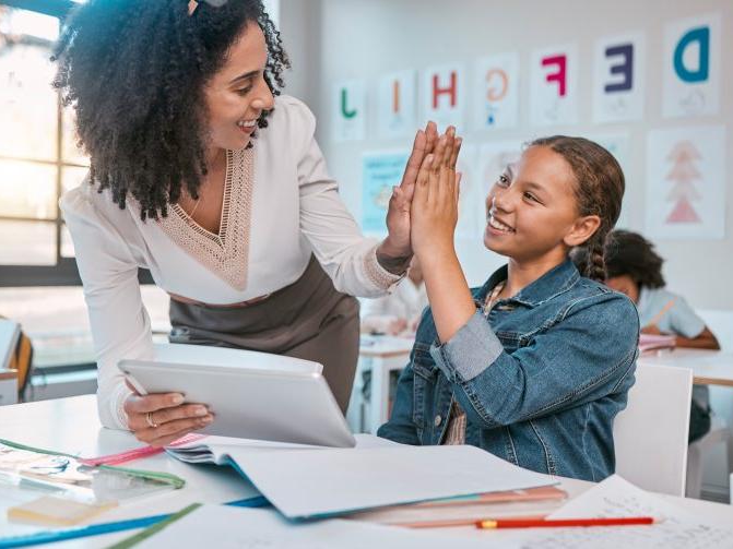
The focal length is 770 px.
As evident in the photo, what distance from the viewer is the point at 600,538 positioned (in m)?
0.64

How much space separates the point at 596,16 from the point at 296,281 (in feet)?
9.06

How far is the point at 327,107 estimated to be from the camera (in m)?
4.78

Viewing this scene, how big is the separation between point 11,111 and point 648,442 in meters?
3.50

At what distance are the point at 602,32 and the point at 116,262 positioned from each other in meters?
3.03

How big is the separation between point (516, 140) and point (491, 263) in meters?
0.64

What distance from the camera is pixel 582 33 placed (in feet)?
12.2

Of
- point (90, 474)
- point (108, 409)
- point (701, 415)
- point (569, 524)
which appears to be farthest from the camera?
point (701, 415)

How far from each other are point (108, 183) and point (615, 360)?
0.83 m

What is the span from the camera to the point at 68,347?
4128mm

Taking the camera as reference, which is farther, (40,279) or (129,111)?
(40,279)

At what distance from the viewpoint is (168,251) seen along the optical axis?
134 centimetres

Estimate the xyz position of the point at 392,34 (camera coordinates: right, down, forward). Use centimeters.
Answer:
(15, -140, 448)

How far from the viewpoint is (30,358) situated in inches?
119

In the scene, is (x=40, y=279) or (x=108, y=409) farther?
(x=40, y=279)

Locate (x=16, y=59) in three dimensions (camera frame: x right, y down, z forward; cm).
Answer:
(-170, -105, 373)

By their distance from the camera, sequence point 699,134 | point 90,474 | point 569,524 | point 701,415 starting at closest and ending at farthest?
point 569,524 → point 90,474 → point 701,415 → point 699,134

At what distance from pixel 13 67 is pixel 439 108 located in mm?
2179

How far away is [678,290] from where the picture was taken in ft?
11.2

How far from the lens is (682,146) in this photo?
3.39 meters

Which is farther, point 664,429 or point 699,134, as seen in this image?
point 699,134

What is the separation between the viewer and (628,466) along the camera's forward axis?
3.93ft

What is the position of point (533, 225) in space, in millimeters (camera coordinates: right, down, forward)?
(276, -81, 1271)
